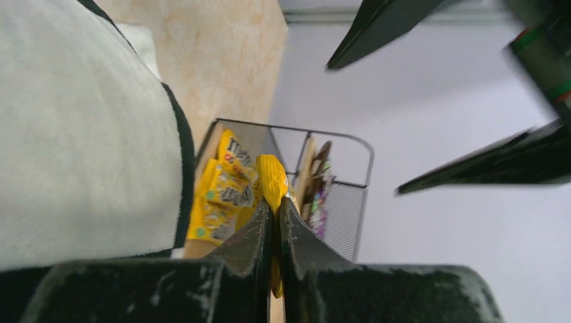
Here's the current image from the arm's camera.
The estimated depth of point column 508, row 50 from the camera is 119 mm.
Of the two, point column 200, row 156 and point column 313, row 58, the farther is point column 313, row 58.
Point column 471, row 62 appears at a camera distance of 631 mm.
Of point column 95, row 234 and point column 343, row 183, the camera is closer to point column 95, row 234.
